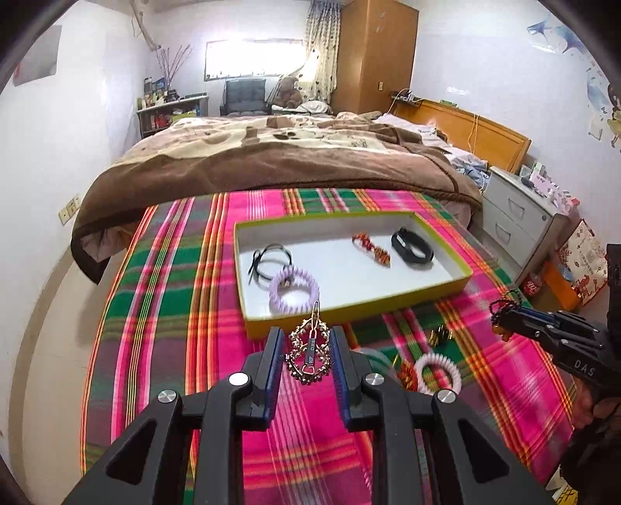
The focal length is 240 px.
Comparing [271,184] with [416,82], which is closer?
[271,184]

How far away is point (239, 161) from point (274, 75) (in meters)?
2.334

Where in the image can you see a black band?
(411,246)

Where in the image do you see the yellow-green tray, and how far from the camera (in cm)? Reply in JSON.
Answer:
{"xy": [349, 306], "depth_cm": 20.6}

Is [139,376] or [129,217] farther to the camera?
[129,217]

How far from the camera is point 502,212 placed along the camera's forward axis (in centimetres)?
80.4

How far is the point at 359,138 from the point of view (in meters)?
1.089

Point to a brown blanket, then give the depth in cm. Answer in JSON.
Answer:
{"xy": [271, 155], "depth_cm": 76.2}

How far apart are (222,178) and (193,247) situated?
44.7 cm

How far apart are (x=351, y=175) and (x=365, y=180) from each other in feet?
0.167

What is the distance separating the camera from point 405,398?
0.221 feet

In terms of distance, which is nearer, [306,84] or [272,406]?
[272,406]

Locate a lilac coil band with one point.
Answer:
(293, 289)

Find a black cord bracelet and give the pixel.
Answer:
(268,260)

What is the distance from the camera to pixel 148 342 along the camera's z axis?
18.7cm

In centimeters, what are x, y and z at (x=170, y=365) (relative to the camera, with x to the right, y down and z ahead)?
(-12.3, 8.4, 17.6)

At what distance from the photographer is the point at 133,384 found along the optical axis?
153 mm

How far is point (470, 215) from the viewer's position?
0.914 m

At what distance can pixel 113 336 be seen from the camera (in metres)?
0.181

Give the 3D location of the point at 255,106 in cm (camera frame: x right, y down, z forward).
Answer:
(-57.2, -179.3, 209.8)

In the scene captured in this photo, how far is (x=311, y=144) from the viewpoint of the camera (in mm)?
918

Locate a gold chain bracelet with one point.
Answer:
(308, 351)

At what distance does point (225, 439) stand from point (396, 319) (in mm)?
220
